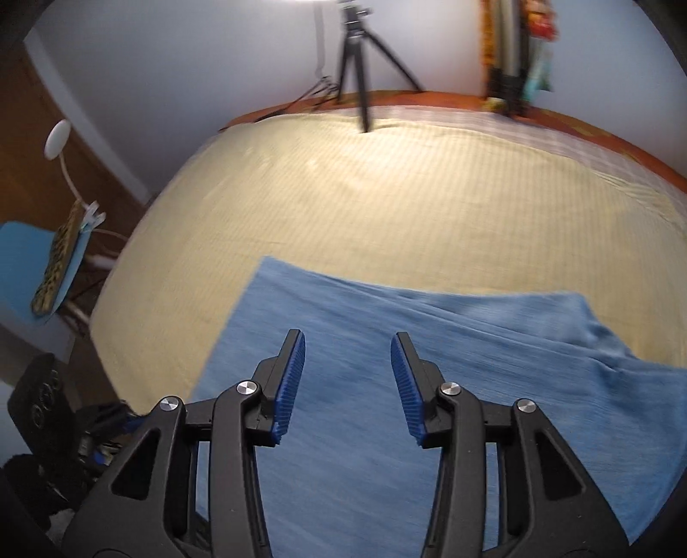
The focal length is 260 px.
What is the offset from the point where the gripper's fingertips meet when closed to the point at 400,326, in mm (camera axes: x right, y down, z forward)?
(36, 3, 55)

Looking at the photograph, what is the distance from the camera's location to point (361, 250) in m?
0.242

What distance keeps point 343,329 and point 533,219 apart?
20.5 centimetres

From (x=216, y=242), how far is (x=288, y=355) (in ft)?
0.874

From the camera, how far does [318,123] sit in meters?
0.387

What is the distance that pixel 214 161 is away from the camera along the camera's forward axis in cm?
44.6

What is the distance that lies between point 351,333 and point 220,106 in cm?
72.5

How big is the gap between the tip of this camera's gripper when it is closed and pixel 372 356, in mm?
58

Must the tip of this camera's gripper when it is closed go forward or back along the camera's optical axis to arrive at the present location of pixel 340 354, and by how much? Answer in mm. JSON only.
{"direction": "forward", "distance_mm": 58}

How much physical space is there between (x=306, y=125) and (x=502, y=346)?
1.382 feet

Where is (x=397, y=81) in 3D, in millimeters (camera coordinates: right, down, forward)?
(88, -338, 378)

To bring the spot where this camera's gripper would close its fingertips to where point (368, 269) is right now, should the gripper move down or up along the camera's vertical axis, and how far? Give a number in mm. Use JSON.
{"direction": "up", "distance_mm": 39}

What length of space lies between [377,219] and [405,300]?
0.309 ft

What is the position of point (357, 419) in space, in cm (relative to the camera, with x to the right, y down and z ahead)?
(0.6, 10.0, 16.0)

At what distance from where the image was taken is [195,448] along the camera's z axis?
0.206 ft

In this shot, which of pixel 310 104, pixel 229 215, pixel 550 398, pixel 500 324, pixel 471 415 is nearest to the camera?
pixel 471 415

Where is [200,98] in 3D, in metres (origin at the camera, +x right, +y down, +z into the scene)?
(-0.418, -0.492, 0.547)

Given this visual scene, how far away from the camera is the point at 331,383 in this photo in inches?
6.95

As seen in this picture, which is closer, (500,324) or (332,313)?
(500,324)

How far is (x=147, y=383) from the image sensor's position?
0.234 meters

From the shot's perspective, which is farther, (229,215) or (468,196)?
(229,215)

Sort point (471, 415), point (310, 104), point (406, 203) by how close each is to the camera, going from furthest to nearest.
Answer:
point (310, 104), point (406, 203), point (471, 415)

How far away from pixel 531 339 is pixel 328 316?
156 millimetres

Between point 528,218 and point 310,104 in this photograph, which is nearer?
point 528,218

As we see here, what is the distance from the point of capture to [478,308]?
177 millimetres

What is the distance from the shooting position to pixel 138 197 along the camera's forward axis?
1.256 m

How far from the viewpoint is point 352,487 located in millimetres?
136
